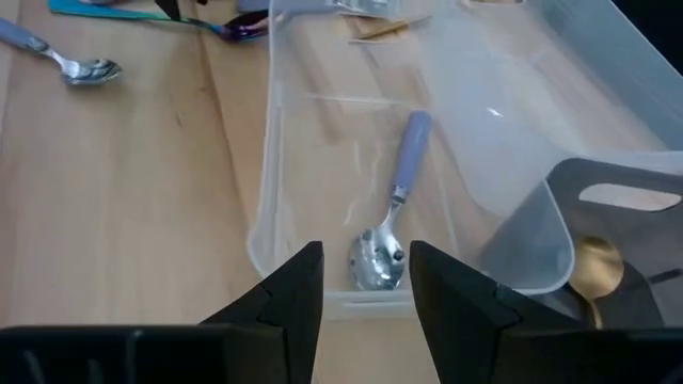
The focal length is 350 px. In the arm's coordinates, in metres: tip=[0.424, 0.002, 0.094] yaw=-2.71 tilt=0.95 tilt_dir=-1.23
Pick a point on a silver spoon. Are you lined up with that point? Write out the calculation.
Silver spoon: at (376, 252)
Going straight down, the gripper lands at: (332, 326)
Gap right in the image ≈ 0.024 m
Gap up in the image ≈ 0.042 m
Image right, in the arm's axes = (cos(yaw), sin(yaw)) = (cos(-2.71), sin(-2.71)) = (-0.908, -0.418)
Image up, in the arm's axes = (-sin(yaw), cos(yaw)) = (0.418, -0.908)
Move = gap right * image right + gap up * image up = 0.024 * (-0.908, -0.418) + 0.042 * (0.418, -0.908) = (-0.004, -0.048) m
Target = tip + move = (0.424, 0.002) + (-0.004, -0.048) = (0.420, -0.046) m
Distance to move = sqrt((-0.004)^2 + (-0.048)^2) = 0.048 m
Lined up (within 0.02 m)? 0.048 >= 0.02, so no
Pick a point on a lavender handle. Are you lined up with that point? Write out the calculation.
Lavender handle: at (418, 127)
Going straight down, the gripper lands at: (332, 326)
Gap right in the image ≈ 0.064 m
Gap up in the image ≈ 0.152 m
Image right, in the arm's axes = (cos(yaw), sin(yaw)) = (cos(-2.71), sin(-2.71)) = (-0.908, -0.418)
Image up, in the arm's axes = (-sin(yaw), cos(yaw)) = (0.418, -0.908)
Move = gap right * image right + gap up * image up = 0.064 * (-0.908, -0.418) + 0.152 * (0.418, -0.908) = (0.005, -0.165) m
Target = tip + move = (0.424, 0.002) + (0.005, -0.165) = (0.429, -0.163) m
Distance to move = sqrt(0.005^2 + (-0.165)^2) = 0.165 m
Lined up (within 0.02 m)? 0.165 >= 0.02, so no
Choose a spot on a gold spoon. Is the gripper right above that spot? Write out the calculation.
Gold spoon: at (596, 277)
Going straight down, the gripper lands at: (332, 326)
Gap right in the image ≈ 0.167 m
Gap up in the image ≈ 0.032 m
Image right, in the arm's axes = (cos(yaw), sin(yaw)) = (cos(-2.71), sin(-2.71)) = (-0.908, -0.418)
Image up, in the arm's axes = (-sin(yaw), cos(yaw)) = (0.418, -0.908)
Move = gap right * image right + gap up * image up = 0.167 * (-0.908, -0.418) + 0.032 * (0.418, -0.908) = (-0.138, -0.099) m
Target = tip + move = (0.424, 0.002) + (-0.138, -0.099) = (0.286, -0.097) m
Distance to move = sqrt((-0.138)^2 + (-0.099)^2) = 0.170 m
Lined up (within 0.02 m)? 0.170 >= 0.02, so no
